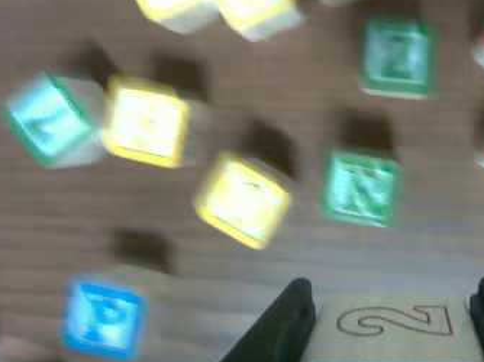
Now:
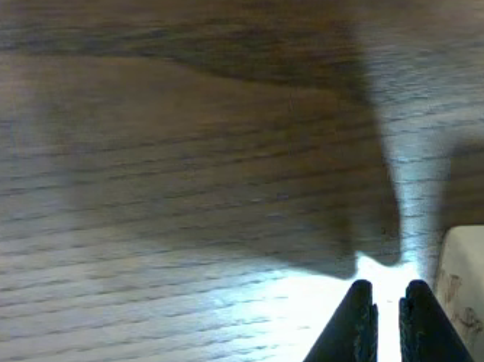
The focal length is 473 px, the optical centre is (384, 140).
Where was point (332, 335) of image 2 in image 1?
on the gripper
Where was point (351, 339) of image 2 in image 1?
on the gripper
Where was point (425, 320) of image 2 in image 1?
on the gripper
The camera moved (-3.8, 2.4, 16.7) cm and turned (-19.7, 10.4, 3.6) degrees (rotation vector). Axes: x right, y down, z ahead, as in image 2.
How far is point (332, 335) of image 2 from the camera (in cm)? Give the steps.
In image 1: it moves with the camera, so can't triangulate
Estimated depth ≈ 6.9 cm
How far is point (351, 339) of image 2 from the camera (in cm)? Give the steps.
In image 1: it moves with the camera, so can't triangulate
Estimated depth ≈ 6.8 cm
